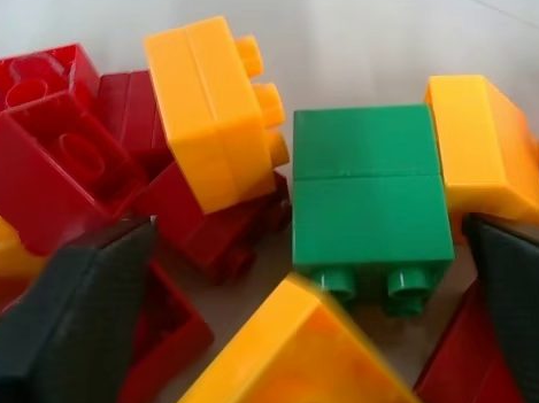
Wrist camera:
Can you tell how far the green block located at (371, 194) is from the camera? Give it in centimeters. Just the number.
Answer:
9.5
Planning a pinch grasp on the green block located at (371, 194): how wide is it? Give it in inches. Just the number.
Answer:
1.2
